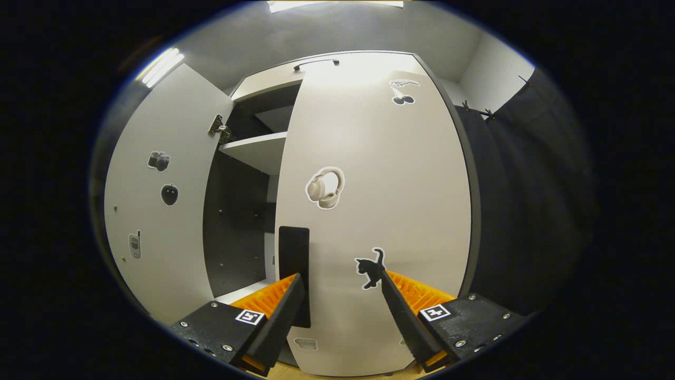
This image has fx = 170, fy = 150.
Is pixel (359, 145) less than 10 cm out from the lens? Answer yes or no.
no
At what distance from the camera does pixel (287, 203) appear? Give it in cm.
23.1
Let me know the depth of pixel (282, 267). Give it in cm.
17.1
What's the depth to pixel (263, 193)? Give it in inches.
24.8
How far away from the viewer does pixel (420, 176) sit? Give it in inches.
8.2
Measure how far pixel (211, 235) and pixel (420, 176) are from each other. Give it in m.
0.491
